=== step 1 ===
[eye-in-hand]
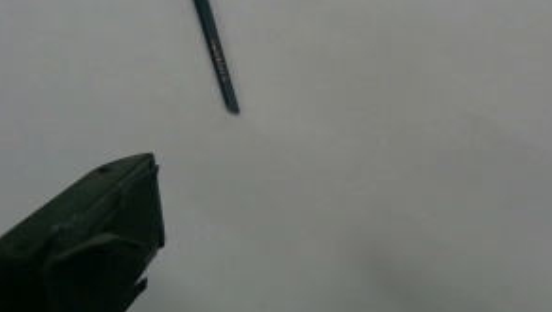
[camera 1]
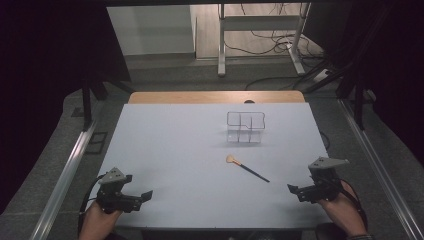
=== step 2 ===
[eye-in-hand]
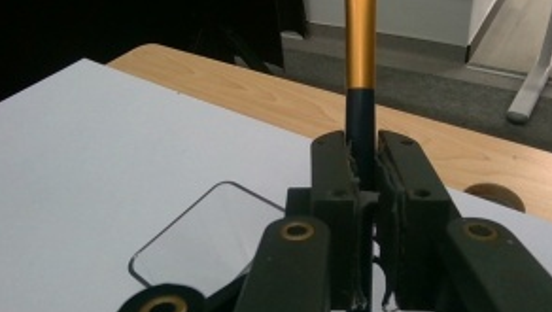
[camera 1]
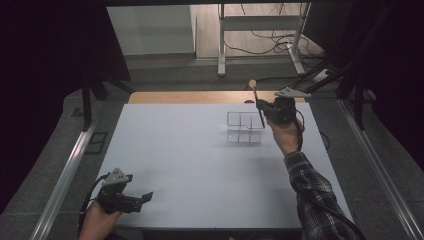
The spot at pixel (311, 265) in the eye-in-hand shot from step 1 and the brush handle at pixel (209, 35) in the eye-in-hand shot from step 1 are 11.9 centimetres apart.
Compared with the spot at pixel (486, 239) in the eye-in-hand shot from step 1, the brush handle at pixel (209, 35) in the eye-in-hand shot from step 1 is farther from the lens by 5.1 centimetres.
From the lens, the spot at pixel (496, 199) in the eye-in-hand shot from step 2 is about 31.4 centimetres away.
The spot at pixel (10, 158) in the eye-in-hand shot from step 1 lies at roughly 19.3 centimetres from the camera.
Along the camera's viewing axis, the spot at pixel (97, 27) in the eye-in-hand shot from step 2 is 111.4 centimetres out.
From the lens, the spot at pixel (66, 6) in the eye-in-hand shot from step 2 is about 103.6 centimetres away.
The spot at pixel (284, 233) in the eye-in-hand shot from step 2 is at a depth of 7.0 centimetres.
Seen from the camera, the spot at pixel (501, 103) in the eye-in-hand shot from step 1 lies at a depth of 17.1 centimetres.
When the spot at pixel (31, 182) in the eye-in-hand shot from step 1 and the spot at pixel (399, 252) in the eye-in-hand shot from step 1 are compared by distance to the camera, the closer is the spot at pixel (399, 252) in the eye-in-hand shot from step 1.
